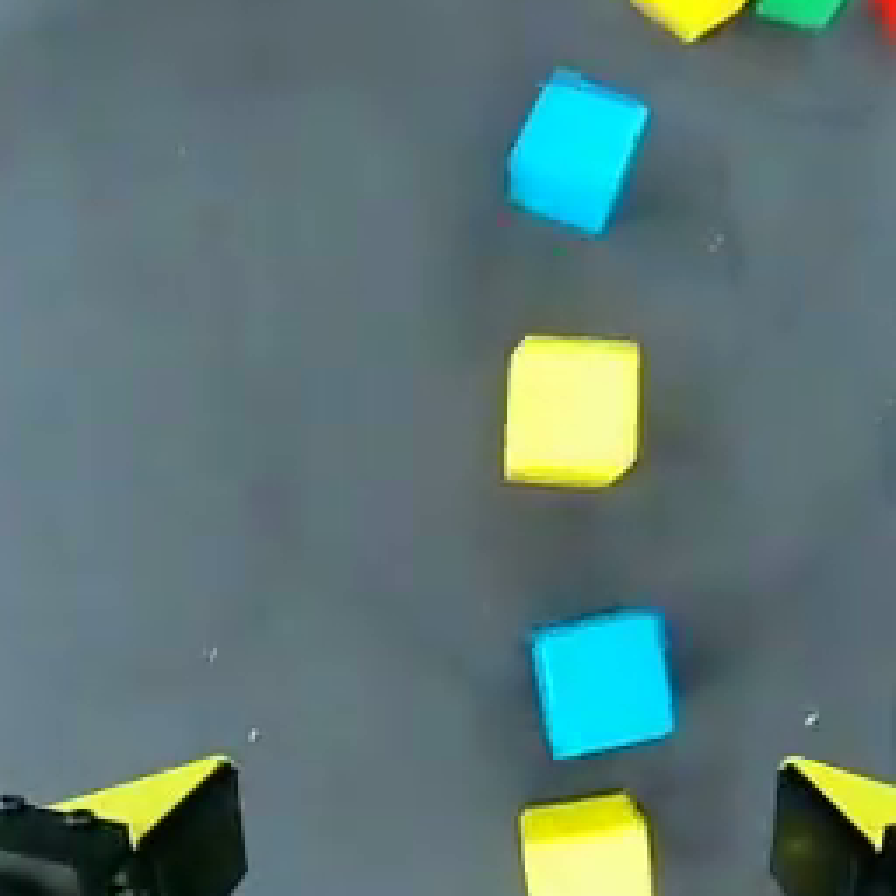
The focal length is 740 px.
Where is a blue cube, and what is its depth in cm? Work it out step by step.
Position in the image: (600, 666)
Opposite edges: (541, 695), (665, 670)
Apparent span = sqrt((665 - 541)^2 + (695 - 670)^2) = 126 px
Physical span: about 3.1 cm
Depth = focal length * physical span / apparent span = 740 * 3.1 / 126 = 18.2 cm
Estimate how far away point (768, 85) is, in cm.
22.0
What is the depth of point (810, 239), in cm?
21.6
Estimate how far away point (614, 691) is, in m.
0.175
